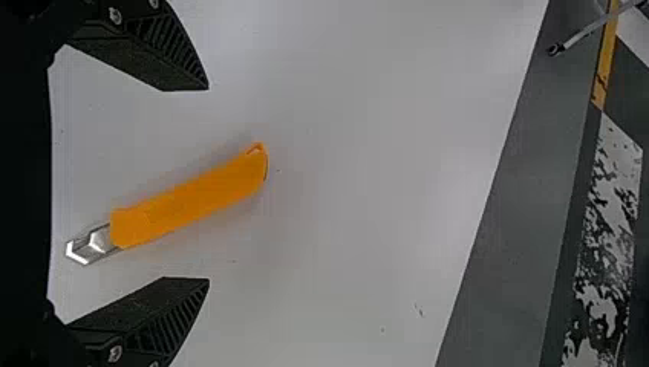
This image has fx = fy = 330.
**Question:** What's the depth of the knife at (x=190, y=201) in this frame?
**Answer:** Roughly 243 millimeters from the viewpoint.

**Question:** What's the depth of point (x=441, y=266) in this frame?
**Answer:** Roughly 345 millimeters from the viewpoint.

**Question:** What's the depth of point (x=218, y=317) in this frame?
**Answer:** Roughly 251 millimeters from the viewpoint.

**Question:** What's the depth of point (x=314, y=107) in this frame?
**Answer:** Roughly 333 millimeters from the viewpoint.

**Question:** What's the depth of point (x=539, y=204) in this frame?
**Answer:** Roughly 1626 millimeters from the viewpoint.

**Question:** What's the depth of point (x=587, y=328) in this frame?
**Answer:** Roughly 1510 millimeters from the viewpoint.

